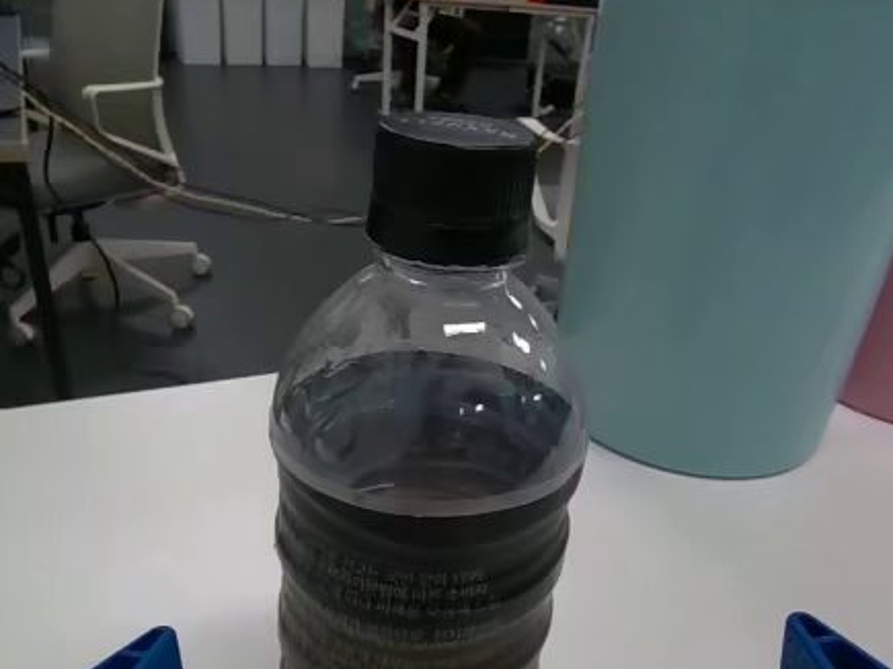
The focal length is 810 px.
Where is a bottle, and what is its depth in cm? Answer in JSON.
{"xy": [430, 450], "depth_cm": 14.8}
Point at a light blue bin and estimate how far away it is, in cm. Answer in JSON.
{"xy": [750, 159], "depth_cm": 30.5}
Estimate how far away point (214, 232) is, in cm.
297.5
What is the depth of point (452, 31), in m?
5.002
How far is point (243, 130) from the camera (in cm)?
427.1
